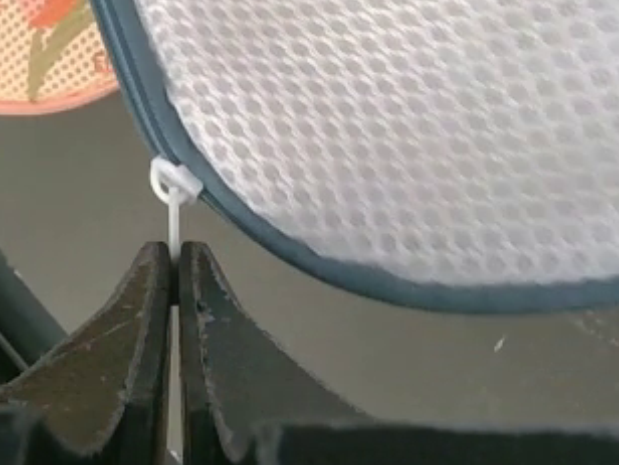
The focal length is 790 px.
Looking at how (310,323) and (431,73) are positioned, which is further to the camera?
(310,323)

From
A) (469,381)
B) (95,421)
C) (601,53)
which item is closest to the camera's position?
(95,421)

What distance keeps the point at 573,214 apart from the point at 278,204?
46 millimetres

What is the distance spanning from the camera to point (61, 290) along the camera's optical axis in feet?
0.999

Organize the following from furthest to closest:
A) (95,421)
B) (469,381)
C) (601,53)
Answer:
(469,381) > (601,53) > (95,421)

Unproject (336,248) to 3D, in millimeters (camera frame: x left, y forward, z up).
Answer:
(-4, 134, -2)

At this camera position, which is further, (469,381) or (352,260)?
(469,381)

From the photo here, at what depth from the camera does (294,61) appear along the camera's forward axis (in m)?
0.132

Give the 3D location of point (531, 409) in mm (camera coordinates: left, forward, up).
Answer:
(-70, 270, -56)

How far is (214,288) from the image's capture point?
116 millimetres

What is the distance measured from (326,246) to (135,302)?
0.038 meters

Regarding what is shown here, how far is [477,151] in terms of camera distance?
128 millimetres

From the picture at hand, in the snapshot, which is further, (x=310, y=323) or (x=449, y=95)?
(x=310, y=323)

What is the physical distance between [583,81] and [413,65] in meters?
0.025

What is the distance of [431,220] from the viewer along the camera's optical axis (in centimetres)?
13.2

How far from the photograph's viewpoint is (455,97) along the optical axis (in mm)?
127

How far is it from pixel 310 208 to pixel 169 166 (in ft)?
0.080

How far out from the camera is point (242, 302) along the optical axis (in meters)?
0.287

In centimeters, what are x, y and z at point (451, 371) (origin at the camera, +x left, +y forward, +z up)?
(-4.6, 27.4, -4.5)

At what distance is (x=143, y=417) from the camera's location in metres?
0.073

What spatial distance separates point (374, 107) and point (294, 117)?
0.013 meters

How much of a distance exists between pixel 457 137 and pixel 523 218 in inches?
0.64

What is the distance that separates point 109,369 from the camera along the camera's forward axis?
8.6 cm
